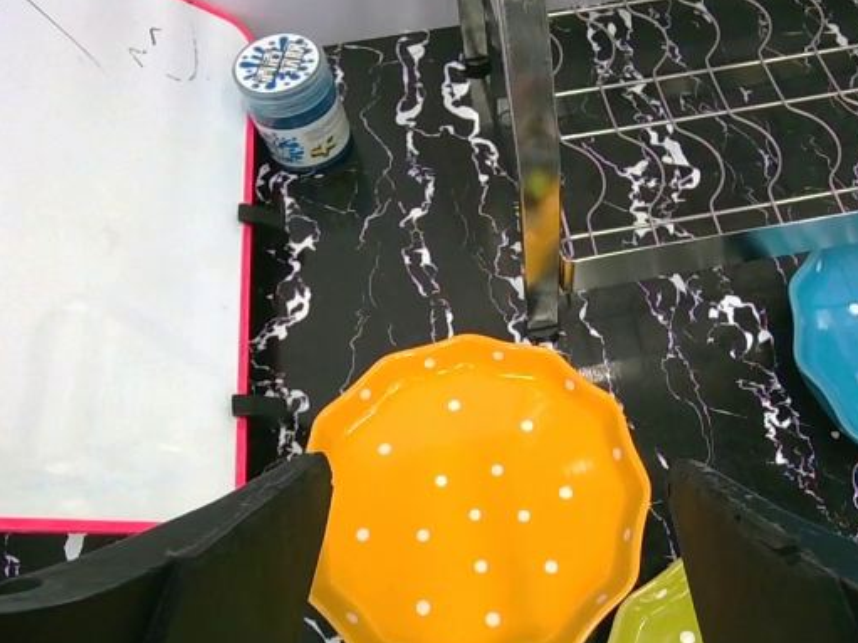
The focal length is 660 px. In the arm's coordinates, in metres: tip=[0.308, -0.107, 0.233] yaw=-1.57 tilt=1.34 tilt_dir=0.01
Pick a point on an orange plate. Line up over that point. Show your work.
Orange plate: pixel (481, 507)
Going straight down, the gripper lands at: (526, 620)
Error right in the image ≈ -0.025 m
Error up in the image ≈ 0.060 m
Image right, in the arm's axes = (cos(yaw), sin(yaw)) = (cos(-1.57), sin(-1.57)) = (0.001, -1.000)
Image up, in the arm's axes = (-sin(yaw), cos(yaw)) = (1.000, 0.001)
Move = error right × image right + error up × image up = -0.025 × (0.001, -1.000) + 0.060 × (1.000, 0.001) = (0.060, 0.025) m
New position = tip + move = (0.308, -0.107) + (0.060, 0.025) = (0.368, -0.082) m
Length of the move = √(0.060² + 0.025²) = 0.065 m
Already lined up (within 0.02 m)? 0.065 ≥ 0.02, so no
